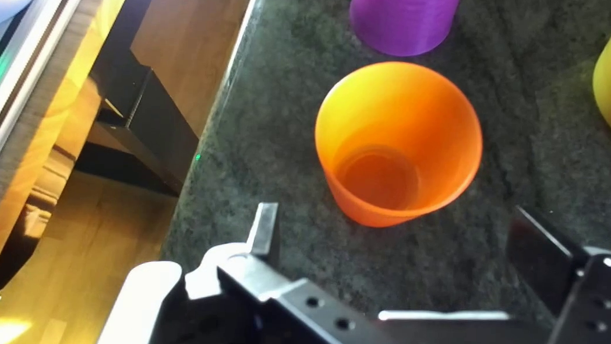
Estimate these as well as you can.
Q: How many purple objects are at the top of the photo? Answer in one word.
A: One
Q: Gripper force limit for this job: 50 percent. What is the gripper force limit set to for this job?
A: The gripper force limit is set to 50 percent.
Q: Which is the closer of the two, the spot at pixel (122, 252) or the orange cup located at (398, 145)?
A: The orange cup located at (398, 145).
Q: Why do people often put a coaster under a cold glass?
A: A coaster keeps water drops on the glass from marking the table.
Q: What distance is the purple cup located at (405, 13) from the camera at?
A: Approximately 27.2 centimeters.
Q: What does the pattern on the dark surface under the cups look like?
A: It has a mottled, stone-like pattern.
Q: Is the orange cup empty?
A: Yes, there is nothing inside the orange cup.
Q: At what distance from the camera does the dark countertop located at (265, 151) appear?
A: Approximately 28.7 centimeters.
